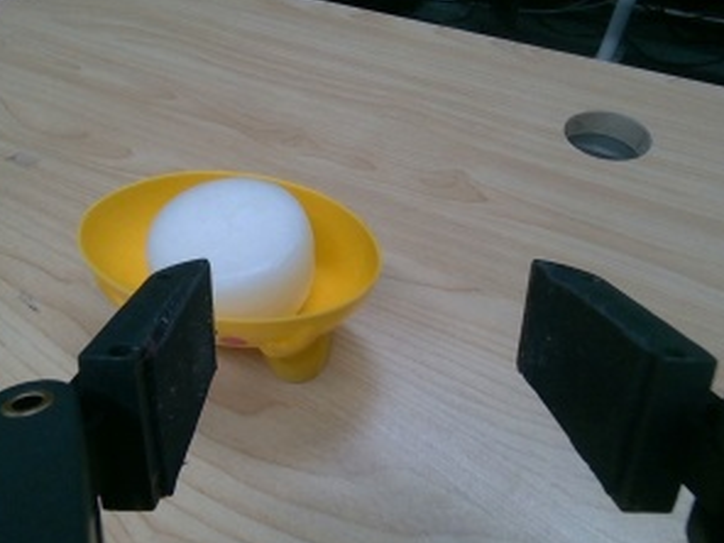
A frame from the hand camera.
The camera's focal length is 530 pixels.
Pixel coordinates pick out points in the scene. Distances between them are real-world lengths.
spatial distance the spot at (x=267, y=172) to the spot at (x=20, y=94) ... 222 mm.
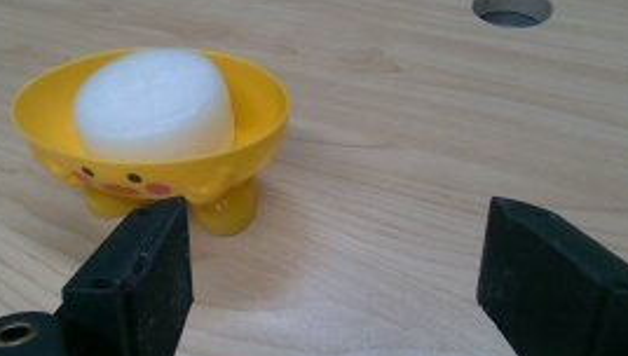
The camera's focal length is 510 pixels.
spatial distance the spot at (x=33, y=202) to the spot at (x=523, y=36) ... 300 mm.
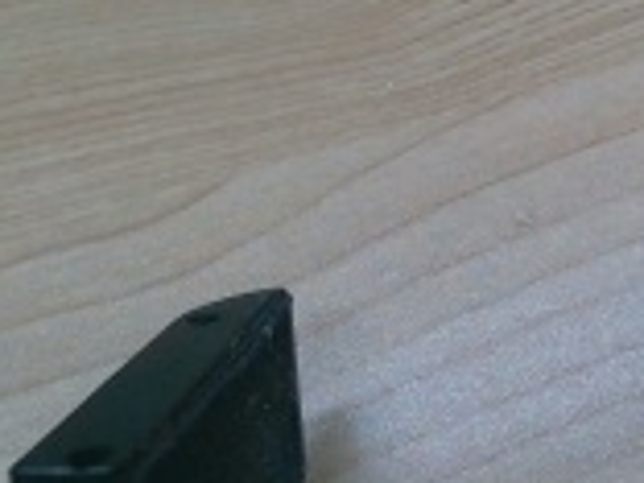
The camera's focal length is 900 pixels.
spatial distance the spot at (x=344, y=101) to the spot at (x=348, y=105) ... 1 mm.
